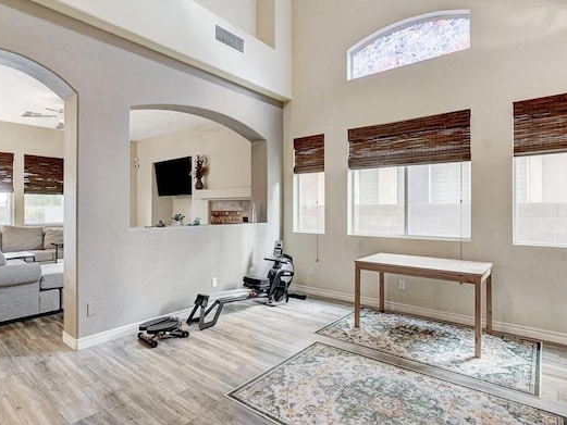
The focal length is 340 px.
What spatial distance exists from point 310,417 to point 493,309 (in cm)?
270

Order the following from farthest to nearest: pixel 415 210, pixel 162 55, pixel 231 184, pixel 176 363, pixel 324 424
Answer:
pixel 231 184, pixel 415 210, pixel 162 55, pixel 176 363, pixel 324 424

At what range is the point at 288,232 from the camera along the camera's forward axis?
5.54 metres

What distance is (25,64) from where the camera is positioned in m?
2.78

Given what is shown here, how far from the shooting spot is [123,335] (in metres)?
3.44

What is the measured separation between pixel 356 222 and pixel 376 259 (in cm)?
107

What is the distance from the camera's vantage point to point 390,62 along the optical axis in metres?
4.63

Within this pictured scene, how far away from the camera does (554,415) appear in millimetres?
2329

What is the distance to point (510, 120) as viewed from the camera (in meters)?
3.72

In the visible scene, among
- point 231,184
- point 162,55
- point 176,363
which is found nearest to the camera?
point 176,363

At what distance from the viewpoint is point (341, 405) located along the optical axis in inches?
92.8

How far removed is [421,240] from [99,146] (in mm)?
3813

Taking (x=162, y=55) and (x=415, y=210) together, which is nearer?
(x=162, y=55)

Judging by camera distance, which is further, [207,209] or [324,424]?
[207,209]

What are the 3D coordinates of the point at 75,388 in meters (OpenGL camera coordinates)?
(-1.54, -1.30, -2.44)

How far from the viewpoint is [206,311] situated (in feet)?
13.0

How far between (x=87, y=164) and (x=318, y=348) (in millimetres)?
2831

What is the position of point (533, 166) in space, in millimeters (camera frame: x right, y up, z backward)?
(2593, 480, -3672)

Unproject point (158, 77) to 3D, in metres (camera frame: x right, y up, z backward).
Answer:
(-1.42, 1.52, -3.69)

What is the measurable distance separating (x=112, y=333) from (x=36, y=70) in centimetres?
258

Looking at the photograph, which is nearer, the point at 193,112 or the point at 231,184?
the point at 193,112

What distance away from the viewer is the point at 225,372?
2.77 m

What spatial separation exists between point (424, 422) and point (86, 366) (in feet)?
8.56
